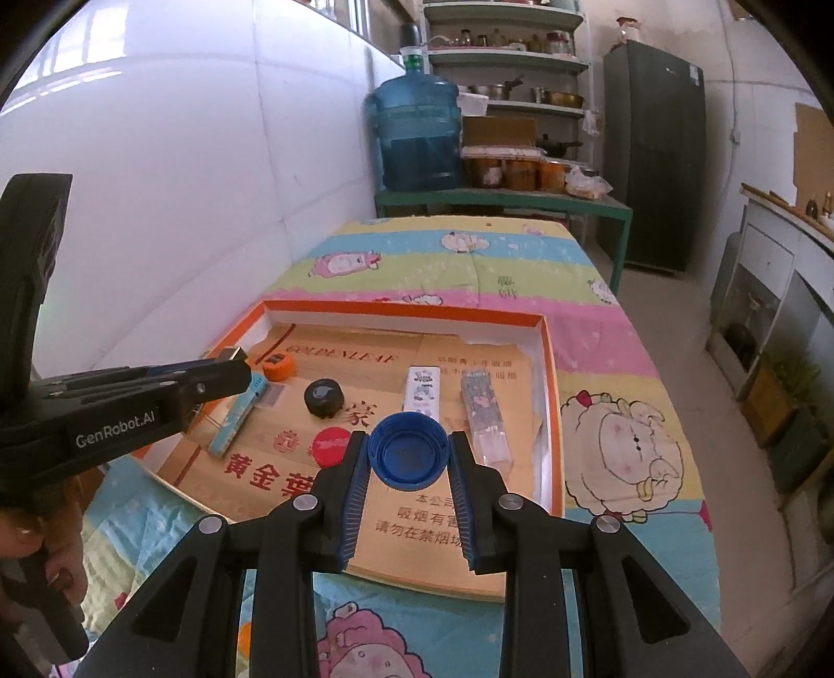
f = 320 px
Input: When the blue cap at (406, 446) is moved over to the black cap at (322, 396), does it end up farther from the camera or closer to it?
Output: farther
Input: Does the width of the black cap at (322, 396) exceed 4.9 cm? (yes/no)
Output: No.
